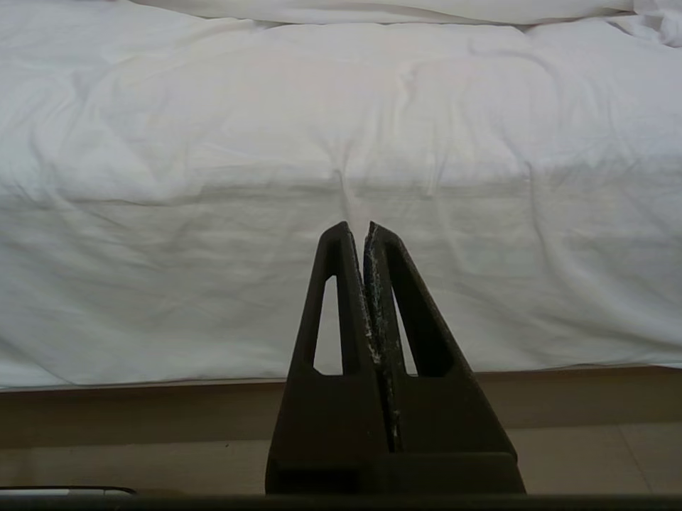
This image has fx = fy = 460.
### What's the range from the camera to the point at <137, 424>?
approximately 76.8 cm

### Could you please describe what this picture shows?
The picture shows a dark gripper with its two fingers nearly closed, positioned in front of what appears to be a bed draped in wrinkled white sheets.

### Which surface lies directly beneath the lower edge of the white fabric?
The floor.

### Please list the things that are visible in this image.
A bed-like surface covered in white fabric, a dark two-fingered gripper and a light-coloured floor are visible.

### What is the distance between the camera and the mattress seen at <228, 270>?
approximately 40.1 cm

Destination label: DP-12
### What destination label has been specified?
The specified destination label is DP-12.

